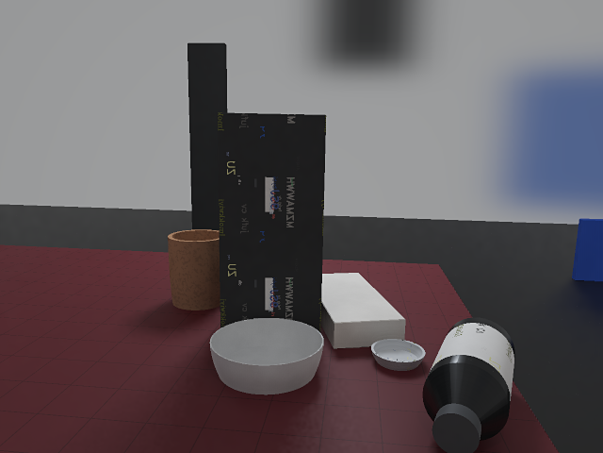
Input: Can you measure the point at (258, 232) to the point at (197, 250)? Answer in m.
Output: 0.132m.
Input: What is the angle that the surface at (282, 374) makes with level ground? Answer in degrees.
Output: 80°.
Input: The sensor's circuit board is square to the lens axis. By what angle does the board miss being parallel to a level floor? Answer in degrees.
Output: 79°.
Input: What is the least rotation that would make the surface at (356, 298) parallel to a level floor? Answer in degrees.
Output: 0°.
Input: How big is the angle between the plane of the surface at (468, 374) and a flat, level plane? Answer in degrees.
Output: 32°.
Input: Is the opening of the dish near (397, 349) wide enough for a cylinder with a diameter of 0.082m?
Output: Nope.
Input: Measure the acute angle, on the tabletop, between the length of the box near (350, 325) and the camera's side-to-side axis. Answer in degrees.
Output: 80°.
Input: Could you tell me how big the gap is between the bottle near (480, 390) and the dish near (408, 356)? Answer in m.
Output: 0.022m.
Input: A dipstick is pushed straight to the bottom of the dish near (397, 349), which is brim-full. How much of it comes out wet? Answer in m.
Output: 0.009m.
